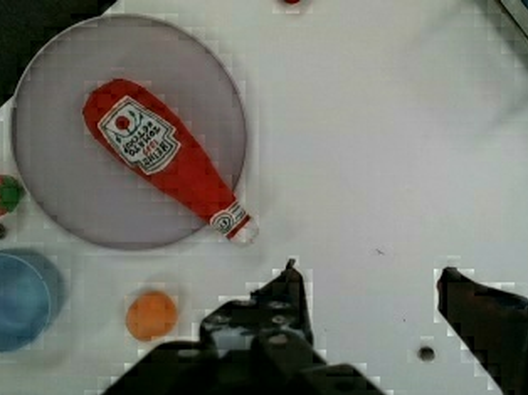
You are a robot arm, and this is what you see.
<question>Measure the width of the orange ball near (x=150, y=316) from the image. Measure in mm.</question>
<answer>51 mm</answer>
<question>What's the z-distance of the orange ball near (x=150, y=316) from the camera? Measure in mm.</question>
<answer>522 mm</answer>
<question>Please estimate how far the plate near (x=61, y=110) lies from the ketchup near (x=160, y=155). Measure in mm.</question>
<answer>128 mm</answer>
